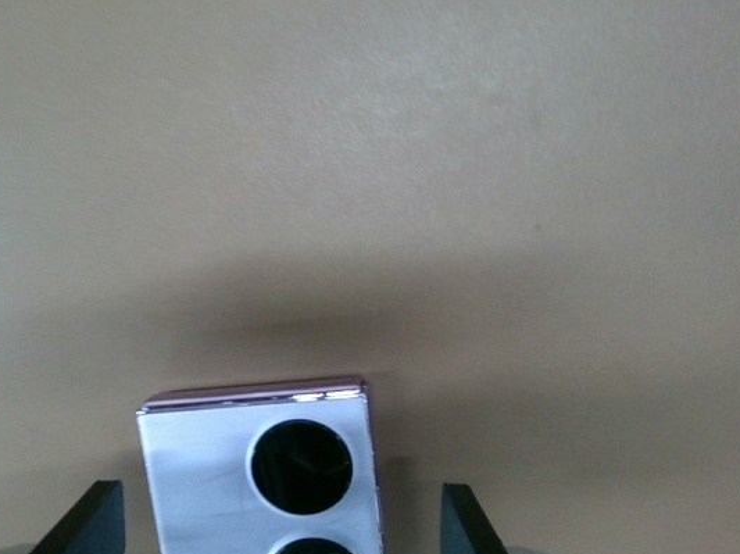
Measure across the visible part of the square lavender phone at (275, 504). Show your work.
Physical size ≈ 7.2 cm
Edge pixels: (156, 515), (377, 496)
Size in the image = √((377 − 156)² + (515 − 496)²) = 222 px
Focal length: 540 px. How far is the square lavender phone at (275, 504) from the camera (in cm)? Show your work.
Distance from the camera = focal length × physical size / size in the image = 540 × 7.2 / 222 = 17.5 cm
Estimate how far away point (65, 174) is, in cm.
17.6
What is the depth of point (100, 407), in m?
0.187
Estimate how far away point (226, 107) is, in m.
0.169
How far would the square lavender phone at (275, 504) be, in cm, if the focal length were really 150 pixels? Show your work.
Distance from the camera = focal length × physical size / size in the image = 150 × 7.2 / 222 = 4.9 cm
